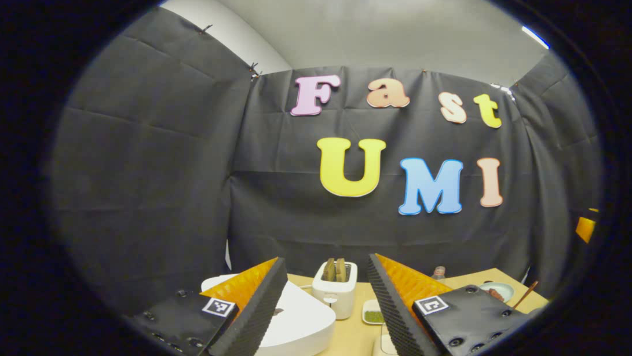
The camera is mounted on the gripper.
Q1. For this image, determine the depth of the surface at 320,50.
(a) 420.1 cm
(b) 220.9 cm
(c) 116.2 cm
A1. b

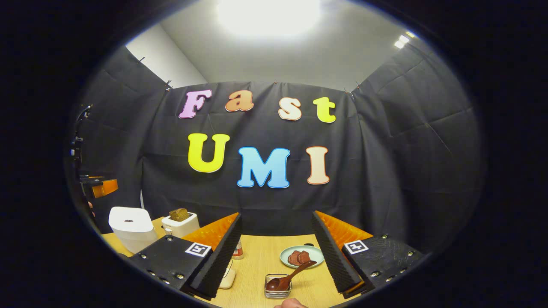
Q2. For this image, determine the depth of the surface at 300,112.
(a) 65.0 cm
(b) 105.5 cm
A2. b

